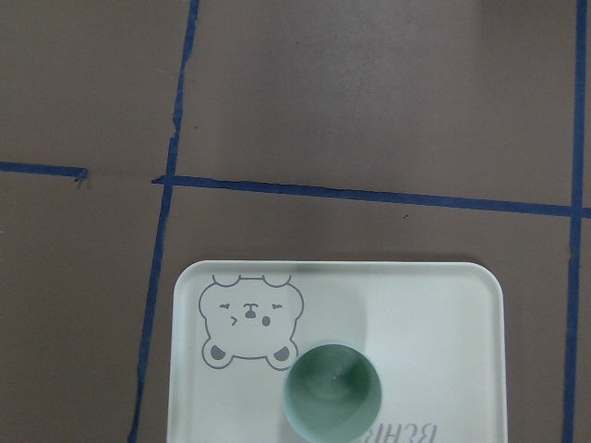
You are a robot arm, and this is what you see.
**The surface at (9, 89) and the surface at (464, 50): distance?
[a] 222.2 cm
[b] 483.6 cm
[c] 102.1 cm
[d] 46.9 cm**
d

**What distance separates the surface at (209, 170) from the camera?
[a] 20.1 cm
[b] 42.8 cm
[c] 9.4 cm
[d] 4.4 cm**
b

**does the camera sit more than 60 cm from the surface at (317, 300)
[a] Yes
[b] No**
b

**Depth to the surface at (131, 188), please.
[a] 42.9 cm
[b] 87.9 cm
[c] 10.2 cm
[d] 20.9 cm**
a

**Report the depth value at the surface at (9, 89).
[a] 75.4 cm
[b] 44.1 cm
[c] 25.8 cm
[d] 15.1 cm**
b

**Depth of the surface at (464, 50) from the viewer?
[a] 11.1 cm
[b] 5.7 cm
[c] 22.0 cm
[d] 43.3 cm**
d

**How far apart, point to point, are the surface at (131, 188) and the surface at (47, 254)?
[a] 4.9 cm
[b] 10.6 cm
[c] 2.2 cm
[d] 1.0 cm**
b

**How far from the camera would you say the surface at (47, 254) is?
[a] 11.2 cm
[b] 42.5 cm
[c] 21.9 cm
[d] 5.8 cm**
b

